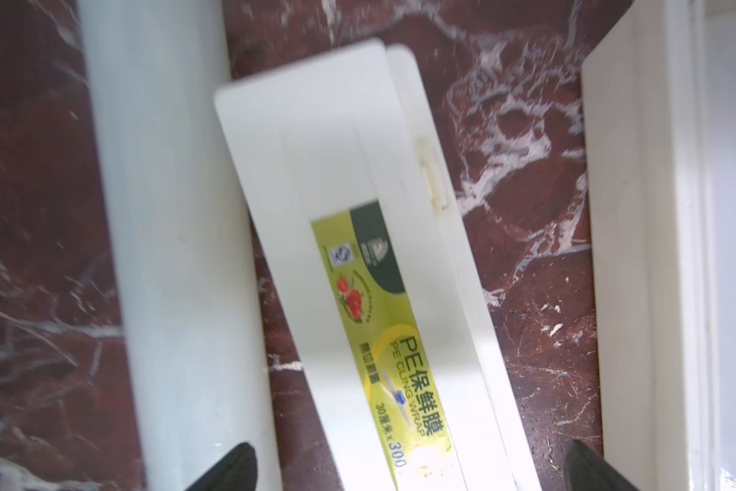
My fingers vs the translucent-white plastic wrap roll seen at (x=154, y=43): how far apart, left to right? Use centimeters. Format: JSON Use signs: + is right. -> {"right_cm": -13.0}
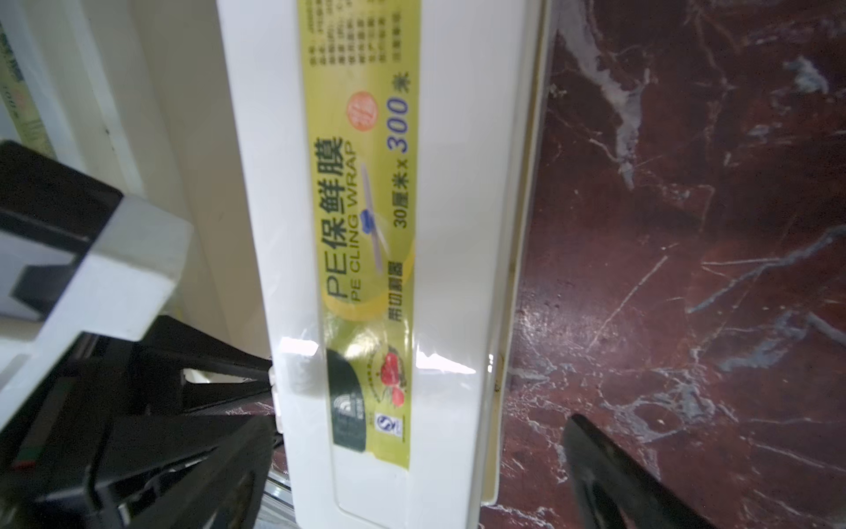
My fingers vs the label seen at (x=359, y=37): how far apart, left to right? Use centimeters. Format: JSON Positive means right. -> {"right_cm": -1.4}
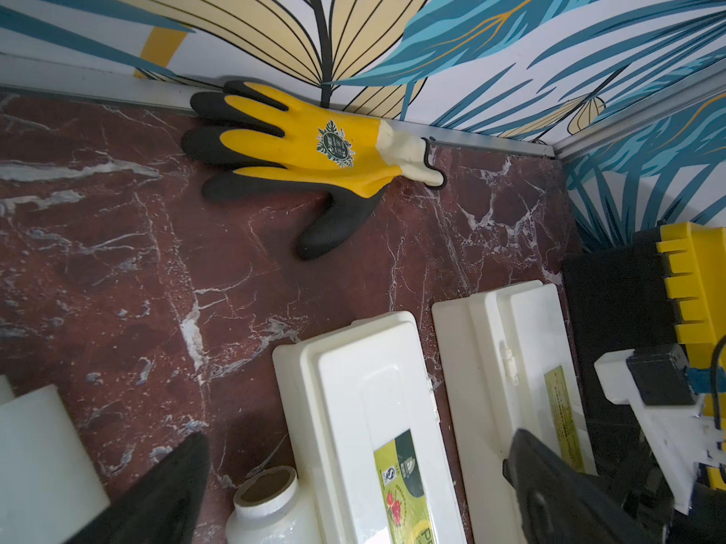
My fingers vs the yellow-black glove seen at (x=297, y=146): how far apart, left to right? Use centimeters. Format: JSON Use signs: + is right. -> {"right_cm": -5.1}
